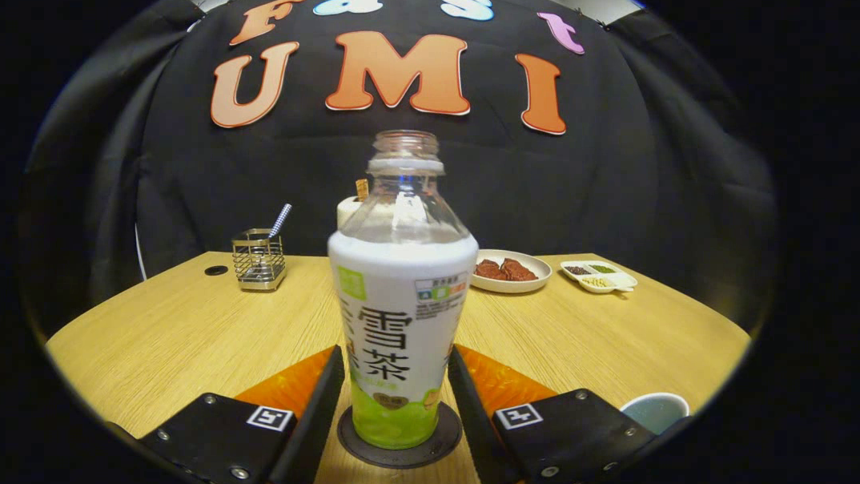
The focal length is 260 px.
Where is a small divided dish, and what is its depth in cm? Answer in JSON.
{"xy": [598, 276], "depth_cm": 39.2}
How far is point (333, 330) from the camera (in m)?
0.274
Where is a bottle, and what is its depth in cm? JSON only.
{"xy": [402, 296], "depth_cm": 8.3}
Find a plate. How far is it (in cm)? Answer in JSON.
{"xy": [512, 288], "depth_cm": 36.0}
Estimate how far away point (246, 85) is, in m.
0.481
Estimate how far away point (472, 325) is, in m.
0.289
